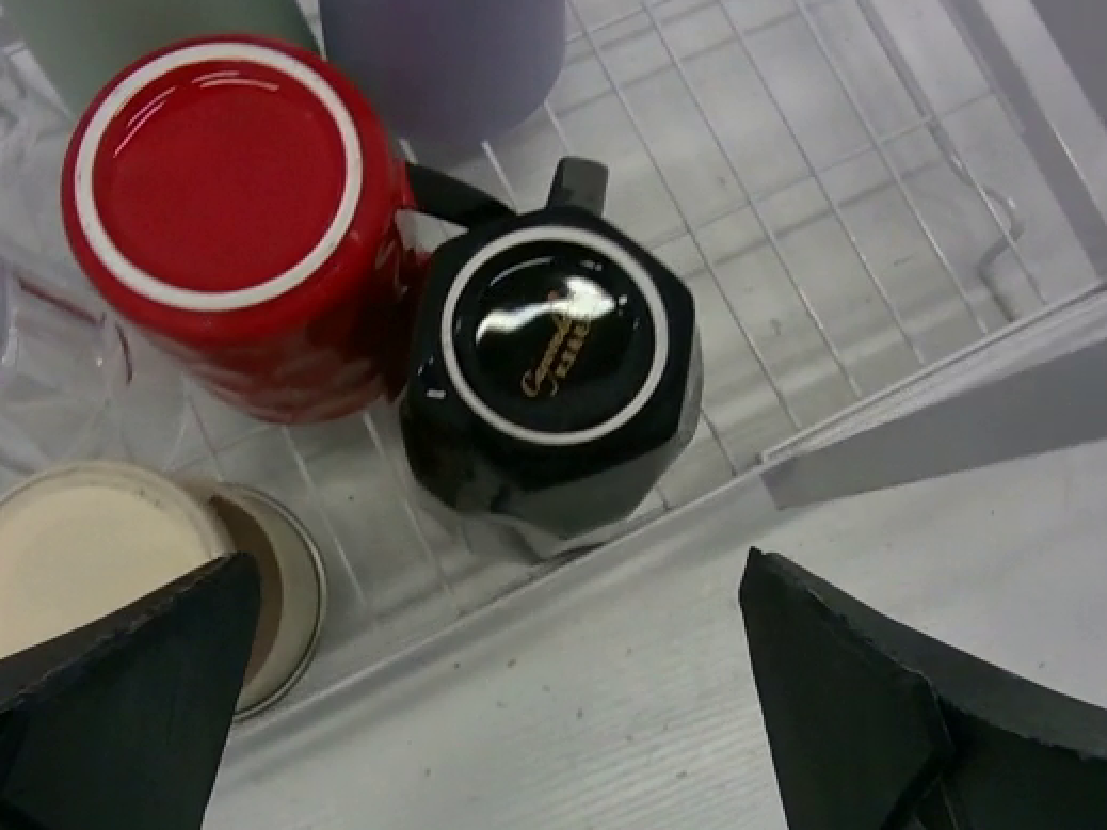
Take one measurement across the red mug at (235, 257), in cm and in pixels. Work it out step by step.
Real size: about 7.9 cm
Edges: (162, 348), (364, 98)
Size in the image = sqrt((364 - 162)^2 + (348 - 98)^2) = 321 px
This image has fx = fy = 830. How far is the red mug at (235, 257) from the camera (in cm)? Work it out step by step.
Distance = focal length * real size / size in the image = 830 * 7.9 / 321 = 20.4 cm
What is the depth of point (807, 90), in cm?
35.2
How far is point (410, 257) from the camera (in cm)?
22.6
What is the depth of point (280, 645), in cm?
22.7
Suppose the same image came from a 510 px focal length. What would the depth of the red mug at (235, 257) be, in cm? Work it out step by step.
Distance = focal length * real size / size in the image = 510 * 7.9 / 321 = 12.6 cm
